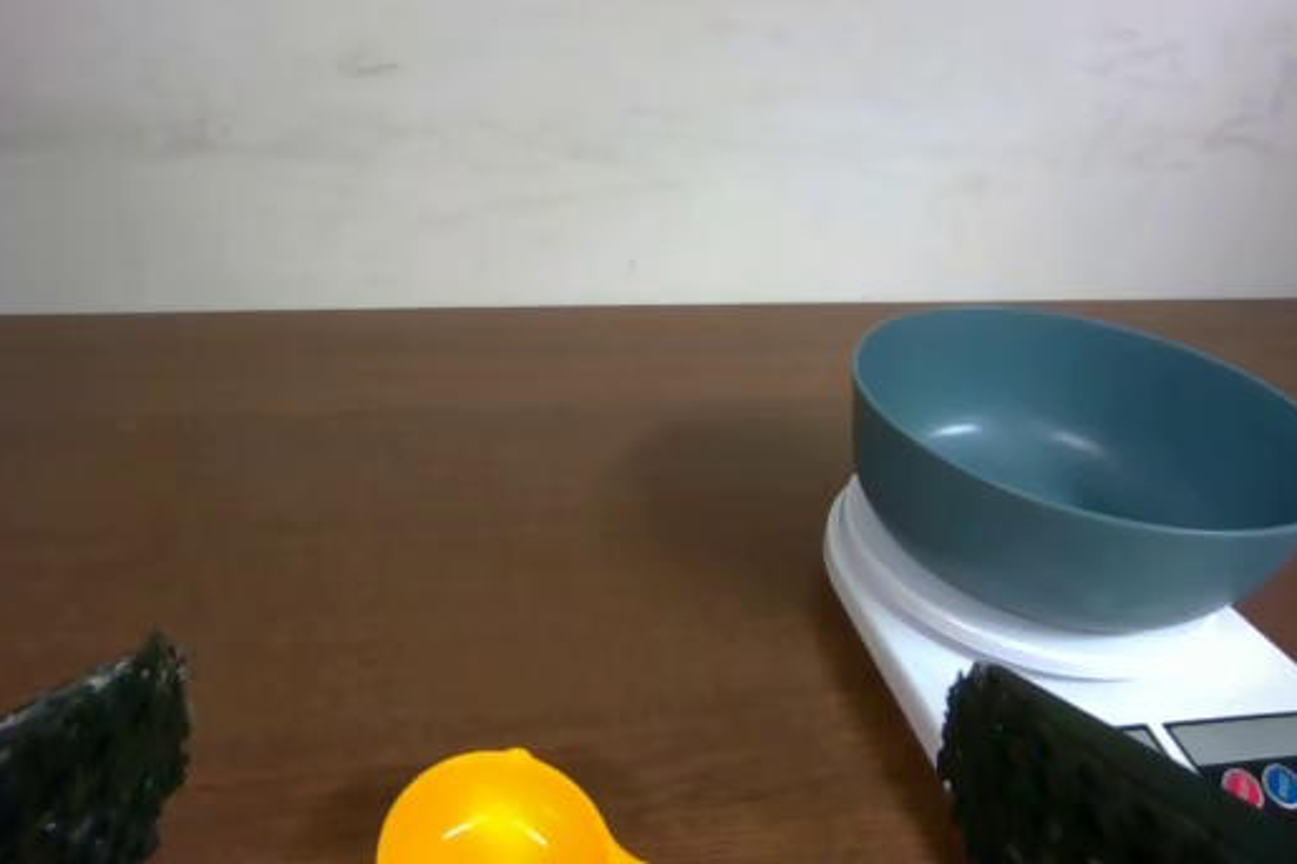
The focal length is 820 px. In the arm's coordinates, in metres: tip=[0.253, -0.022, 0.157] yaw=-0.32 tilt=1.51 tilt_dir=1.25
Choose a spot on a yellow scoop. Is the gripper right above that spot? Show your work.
Yellow scoop: at (492, 809)
Going straight down, the gripper lands: below the image
Gap right in the image ≈ -0.023 m
Gap up in the image ≈ 0.086 m
Image right, in the arm's axes = (cos(yaw), sin(yaw)) = (cos(-0.32), sin(-0.32)) = (0.949, -0.315)
Image up, in the arm's axes = (-sin(yaw), cos(yaw)) = (0.315, 0.949)
Move = gap right × image right + gap up × image up = -0.023 × (0.949, -0.315) + 0.086 × (0.315, 0.949) = (0.005, 0.089) m
Goal = tip + move = (0.253, -0.022) + (0.005, 0.089) = (0.258, 0.067) m
Distance to move = √(0.005² + 0.089²) = 0.089 m
Lined up (within 0.02 m)? 0.089 ≥ 0.02, so no
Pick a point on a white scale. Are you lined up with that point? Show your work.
White scale: at (1192, 686)
Going straight down, the gripper lands: below the image
Gap right in the image ≈ 0.224 m
Gap up in the image ≈ 0.141 m
Image right, in the arm's axes = (cos(yaw), sin(yaw)) = (cos(-0.32), sin(-0.32)) = (0.949, -0.315)
Image up, in the arm's axes = (-sin(yaw), cos(yaw)) = (0.315, 0.949)
Move = gap right × image right + gap up × image up = 0.224 × (0.949, -0.315) + 0.141 × (0.315, 0.949) = (0.257, 0.063) m
Goal = tip + move = (0.253, -0.022) + (0.257, 0.063) = (0.510, 0.041) m
Distance to move = √(0.257² + 0.063²) = 0.265 m
Lined up (within 0.02 m)? 0.265 ≥ 0.02, so no
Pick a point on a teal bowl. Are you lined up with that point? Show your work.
Teal bowl: at (1101, 477)
Going straight down, the gripper lands: below the image
Gap right in the image ≈ 0.236 m
Gap up in the image ≈ 0.239 m
Image right, in the arm's axes = (cos(yaw), sin(yaw)) = (cos(-0.32), sin(-0.32)) = (0.949, -0.315)
Image up, in the arm's axes = (-sin(yaw), cos(yaw)) = (0.315, 0.949)
Move = gap right × image right + gap up × image up = 0.236 × (0.949, -0.315) + 0.239 × (0.315, 0.949) = (0.299, 0.152) m
Goal = tip + move = (0.253, -0.022) + (0.299, 0.152) = (0.552, 0.130) m
Distance to move = √(0.299² + 0.152²) = 0.335 m
Lined up (within 0.02 m)? 0.335 ≥ 0.02, so no
